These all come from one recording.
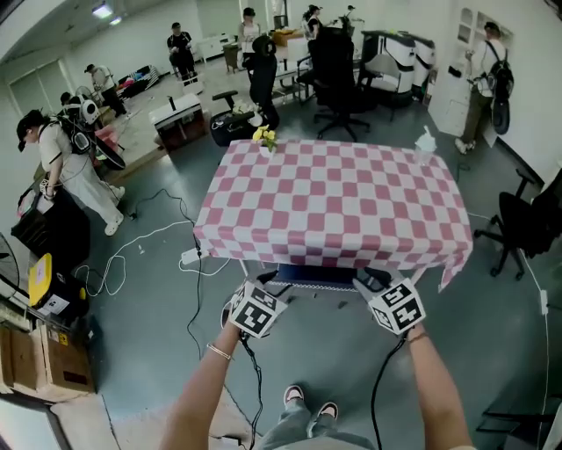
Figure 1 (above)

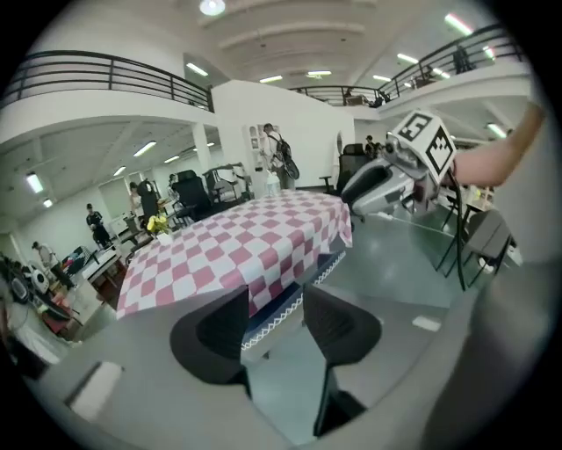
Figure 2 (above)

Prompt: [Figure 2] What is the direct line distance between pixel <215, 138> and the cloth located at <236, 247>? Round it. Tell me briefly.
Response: 512 cm or so.

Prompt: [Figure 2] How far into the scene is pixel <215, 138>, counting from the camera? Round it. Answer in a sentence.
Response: The depth is 400 cm.

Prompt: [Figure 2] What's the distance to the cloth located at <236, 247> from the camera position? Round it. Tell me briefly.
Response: 48 cm.

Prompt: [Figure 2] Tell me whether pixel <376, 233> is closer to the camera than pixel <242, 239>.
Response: no

